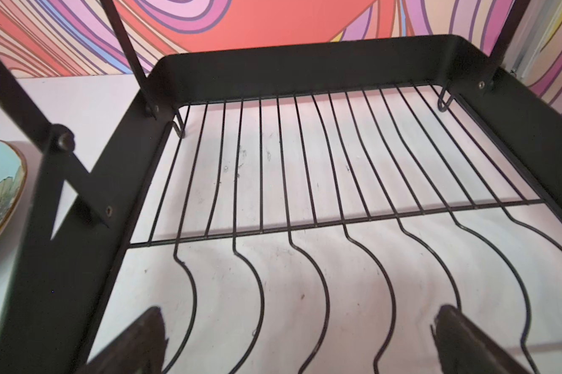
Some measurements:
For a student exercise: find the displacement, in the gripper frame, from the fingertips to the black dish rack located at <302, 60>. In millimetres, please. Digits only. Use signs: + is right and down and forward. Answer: -3, -48, +213
